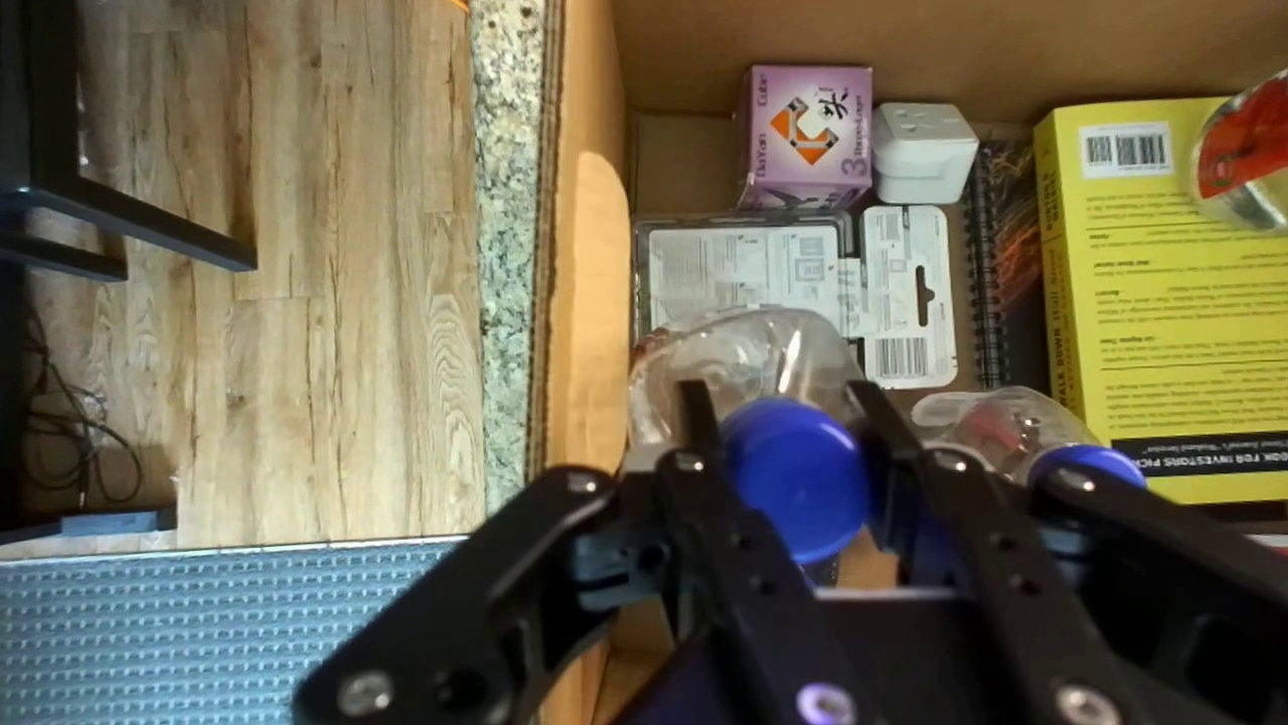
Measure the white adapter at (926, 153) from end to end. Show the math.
True size ~ 5.1 cm
Opposite edges: (872, 153), (975, 153)
Apparent size = 975 - 872 = 103 px
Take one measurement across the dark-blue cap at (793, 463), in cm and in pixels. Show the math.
True size ~ 3.4 cm
Opposite edges: (744, 406), (854, 534)
Apparent size = sqrt((854 - 744)**2 + (534 - 406)**2) = 169 px
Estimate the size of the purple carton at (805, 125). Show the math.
True size ~ 7.1 cm
Opposite edges: (804, 208), (806, 65)
Apparent size = sqrt((806 - 804)**2 + (208 - 65)**2) = 143 px
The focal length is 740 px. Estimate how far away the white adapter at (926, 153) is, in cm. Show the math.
Depth = focal length * true size / apparent size = 740 * 5.1 / 103 = 36.6 cm
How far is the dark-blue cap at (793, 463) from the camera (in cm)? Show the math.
Depth = focal length * true size / apparent size = 740 * 3.4 / 169 = 14.9 cm
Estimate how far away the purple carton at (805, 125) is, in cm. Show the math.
Depth = focal length * true size / apparent size = 740 * 7.1 / 143 = 36.7 cm
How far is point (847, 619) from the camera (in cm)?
9.4
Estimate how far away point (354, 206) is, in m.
1.334
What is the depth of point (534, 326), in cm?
17.0
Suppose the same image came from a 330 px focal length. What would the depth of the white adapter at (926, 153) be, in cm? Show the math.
Depth = focal length * true size / apparent size = 330 * 5.1 / 103 = 16.3 cm
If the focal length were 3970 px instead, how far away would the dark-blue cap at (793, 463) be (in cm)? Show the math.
Depth = focal length * true size / apparent size = 3970 * 3.4 / 169 = 79.9 cm
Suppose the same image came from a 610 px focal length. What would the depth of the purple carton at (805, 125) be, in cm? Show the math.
Depth = focal length * true size / apparent size = 610 * 7.1 / 143 = 30.3 cm
